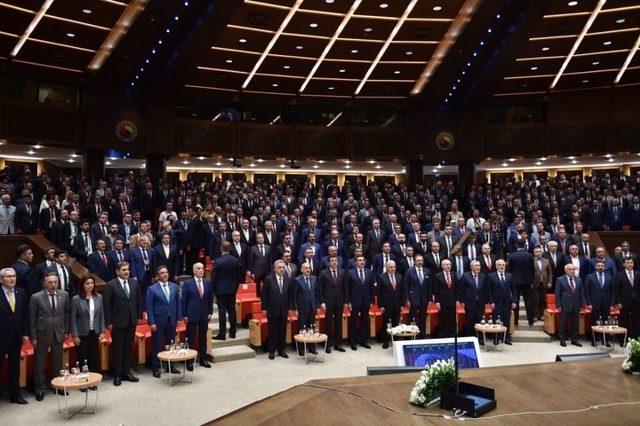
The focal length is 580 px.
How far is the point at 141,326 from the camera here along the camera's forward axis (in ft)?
24.9

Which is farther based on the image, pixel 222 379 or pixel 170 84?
pixel 170 84

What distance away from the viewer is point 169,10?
12594mm

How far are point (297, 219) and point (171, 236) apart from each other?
2549 millimetres

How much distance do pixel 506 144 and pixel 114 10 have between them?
1242 cm

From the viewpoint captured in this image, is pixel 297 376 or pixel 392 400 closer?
pixel 392 400

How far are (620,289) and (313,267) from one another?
15.4 ft

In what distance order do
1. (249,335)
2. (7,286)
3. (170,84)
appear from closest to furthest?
(7,286), (249,335), (170,84)

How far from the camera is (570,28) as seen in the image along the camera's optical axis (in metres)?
14.6

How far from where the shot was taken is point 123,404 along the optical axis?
19.9ft

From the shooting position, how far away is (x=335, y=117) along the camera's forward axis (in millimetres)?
19312

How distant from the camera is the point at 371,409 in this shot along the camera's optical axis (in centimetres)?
292

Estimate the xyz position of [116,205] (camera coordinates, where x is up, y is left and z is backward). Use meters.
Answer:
(0.14, 3.78, -10.76)

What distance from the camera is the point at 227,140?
1795 cm

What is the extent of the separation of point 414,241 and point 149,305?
4850 mm

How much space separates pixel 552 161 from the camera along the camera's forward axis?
1995cm

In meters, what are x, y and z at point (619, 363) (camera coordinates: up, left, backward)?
(-0.99, -1.97, -3.82)

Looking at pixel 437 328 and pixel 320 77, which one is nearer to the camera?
pixel 437 328

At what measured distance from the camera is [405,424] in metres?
2.72

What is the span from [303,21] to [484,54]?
17.3ft

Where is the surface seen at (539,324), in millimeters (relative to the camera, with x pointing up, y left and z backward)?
(-1816, -3574, -9430)

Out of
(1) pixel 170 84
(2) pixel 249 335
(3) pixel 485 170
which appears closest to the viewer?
(2) pixel 249 335

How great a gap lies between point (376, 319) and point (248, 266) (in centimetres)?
226
